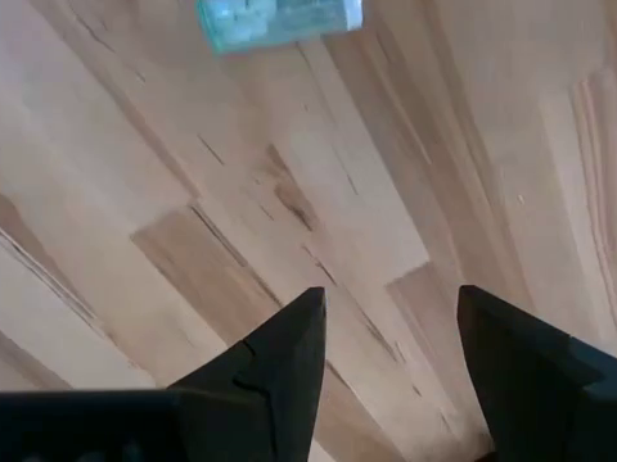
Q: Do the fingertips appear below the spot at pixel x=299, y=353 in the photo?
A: no
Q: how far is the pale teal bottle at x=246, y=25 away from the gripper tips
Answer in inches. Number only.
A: 5.2
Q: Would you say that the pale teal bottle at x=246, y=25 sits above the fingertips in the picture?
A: yes
